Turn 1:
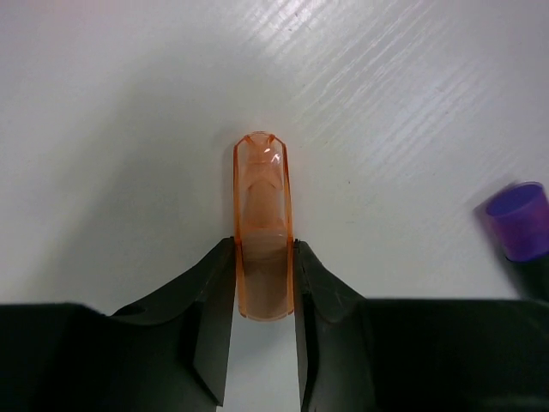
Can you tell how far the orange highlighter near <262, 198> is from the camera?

Roughly 130 millimetres.

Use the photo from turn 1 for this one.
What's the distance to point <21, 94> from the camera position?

Roughly 124 millimetres.

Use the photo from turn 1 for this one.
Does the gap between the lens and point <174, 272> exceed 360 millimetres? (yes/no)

No.

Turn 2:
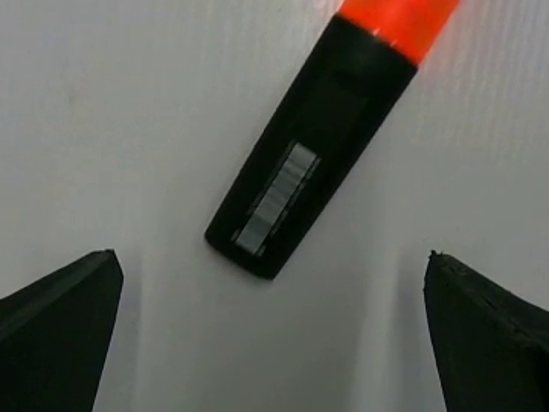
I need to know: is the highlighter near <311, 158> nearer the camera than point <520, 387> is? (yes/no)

No.

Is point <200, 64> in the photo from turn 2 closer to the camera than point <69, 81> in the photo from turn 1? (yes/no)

No.

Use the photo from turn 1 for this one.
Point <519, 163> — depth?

Roughly 158 millimetres.

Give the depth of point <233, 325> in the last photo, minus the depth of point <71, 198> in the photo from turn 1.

42 millimetres.

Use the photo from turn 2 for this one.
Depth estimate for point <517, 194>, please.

Roughly 172 millimetres.

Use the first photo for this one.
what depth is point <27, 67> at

Roughly 121 millimetres.

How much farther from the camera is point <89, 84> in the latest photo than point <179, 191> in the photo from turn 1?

33 millimetres.

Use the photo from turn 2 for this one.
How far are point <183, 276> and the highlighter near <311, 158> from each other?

Roughly 54 millimetres.

